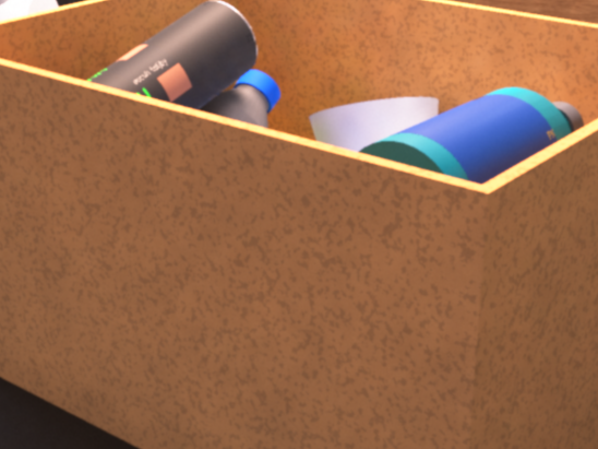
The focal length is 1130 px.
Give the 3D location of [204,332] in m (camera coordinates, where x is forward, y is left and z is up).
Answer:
(0.604, 0.051, -0.058)

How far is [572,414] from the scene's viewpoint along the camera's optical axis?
0.61 m

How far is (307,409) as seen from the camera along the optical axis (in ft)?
1.88

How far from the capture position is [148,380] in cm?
64.8

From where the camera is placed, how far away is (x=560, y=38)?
0.74m

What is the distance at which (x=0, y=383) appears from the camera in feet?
2.44

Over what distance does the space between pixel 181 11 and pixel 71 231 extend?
270 mm

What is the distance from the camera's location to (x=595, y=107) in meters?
0.74

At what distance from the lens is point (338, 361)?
547mm

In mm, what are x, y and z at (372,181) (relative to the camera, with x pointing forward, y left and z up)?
(499, -33, 19)

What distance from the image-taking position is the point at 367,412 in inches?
21.49

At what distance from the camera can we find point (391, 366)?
20.73 inches

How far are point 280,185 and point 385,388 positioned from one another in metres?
0.11

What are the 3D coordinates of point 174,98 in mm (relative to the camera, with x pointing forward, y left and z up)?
(676, 75, 75)
